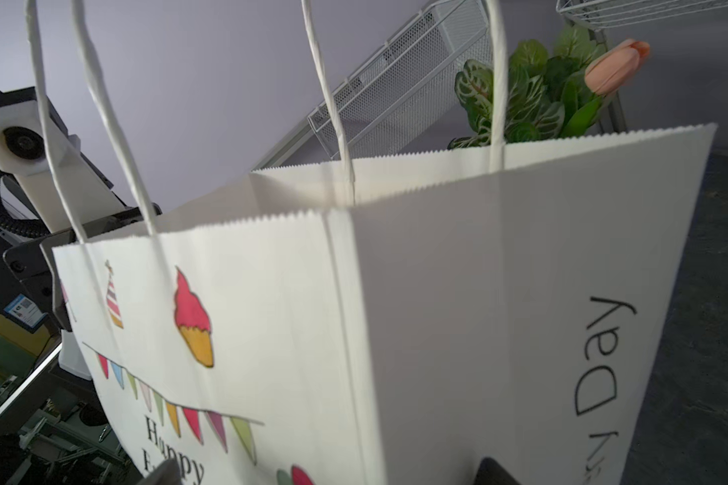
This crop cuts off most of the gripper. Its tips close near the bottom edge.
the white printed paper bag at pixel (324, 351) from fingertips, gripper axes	0.1 centimeters left / 4.6 centimeters up / 0.5 centimeters back
